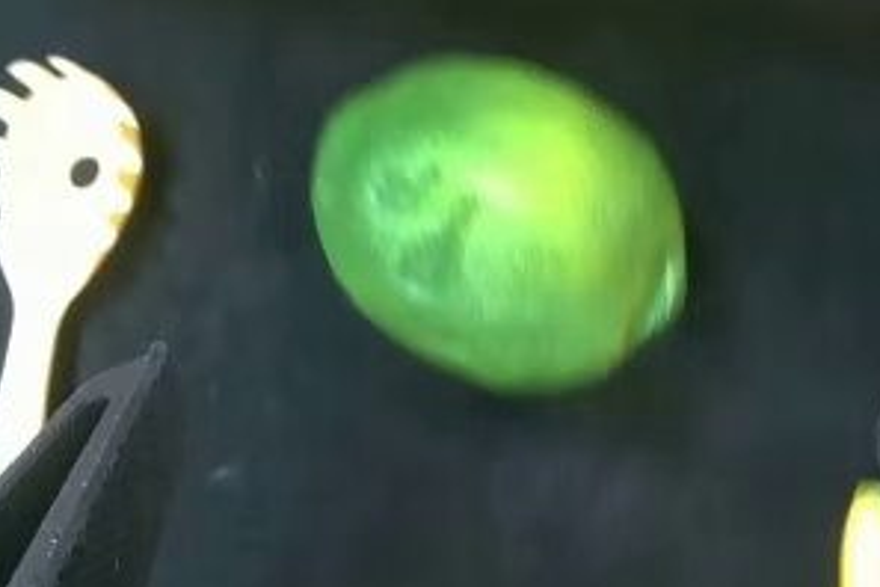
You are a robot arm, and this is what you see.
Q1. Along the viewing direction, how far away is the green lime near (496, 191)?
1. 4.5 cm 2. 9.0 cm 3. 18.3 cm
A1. 3

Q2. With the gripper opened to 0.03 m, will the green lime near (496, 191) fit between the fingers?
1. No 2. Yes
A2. 1

